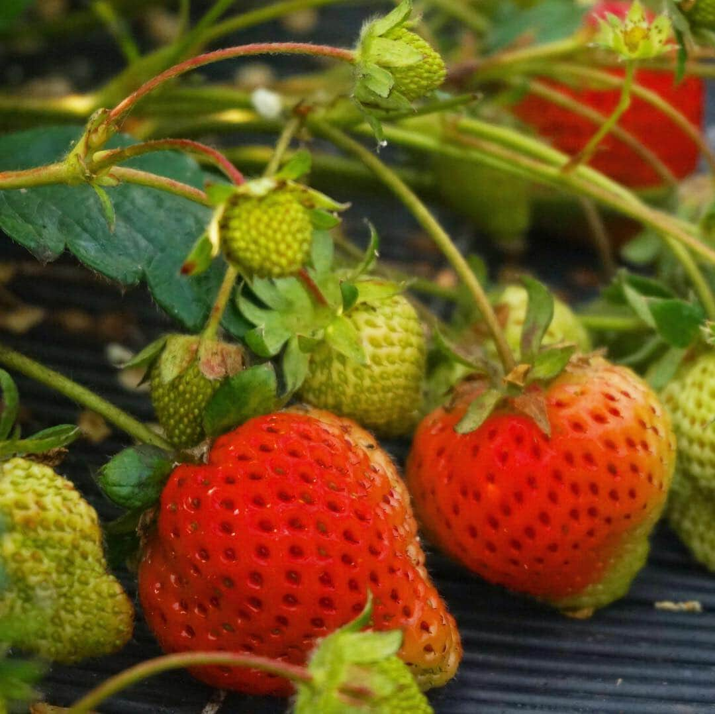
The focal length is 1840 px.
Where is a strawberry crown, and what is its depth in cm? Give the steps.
Location: (312, 310)
Endpoints: (255, 352), (378, 244)
Apparent size = sqrt((378 - 255)**2 + (352 - 244)**2) = 164 px
Real size ~ 2.3 cm
Distance = focal length * real size / apparent size = 1840 * 2.3 / 164 = 25.8 cm
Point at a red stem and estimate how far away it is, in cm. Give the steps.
Location: (228, 55)
Endpoints: (108, 115), (350, 51)
Apparent size = sqrt((350 - 108)**2 + (115 - 51)**2) = 250 px
Real size ~ 3.1 cm
Distance = focal length * real size / apparent size = 1840 * 3.1 / 250 = 22.8 cm
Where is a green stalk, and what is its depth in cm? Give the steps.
Location: (428, 226)
Endpoints: (318, 119), (516, 364)
Apparent size = sqrt((516 - 318)**2 + (364 - 119)**2) = 315 px
Real size ~ 4.7 cm
Distance = focal length * real size / apparent size = 1840 * 4.7 / 315 = 27.5 cm
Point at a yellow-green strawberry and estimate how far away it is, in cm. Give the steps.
Location: (379, 369)
Endpoints: (350, 417), (404, 298)
Apparent size = sqrt((404 - 350)**2 + (417 - 298)**2) = 131 px
Real size ~ 1.9 cm
Distance = focal length * real size / apparent size = 1840 * 1.9 / 131 = 26.7 cm
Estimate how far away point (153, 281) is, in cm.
26.0
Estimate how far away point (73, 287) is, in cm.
33.7
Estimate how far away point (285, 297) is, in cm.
25.3
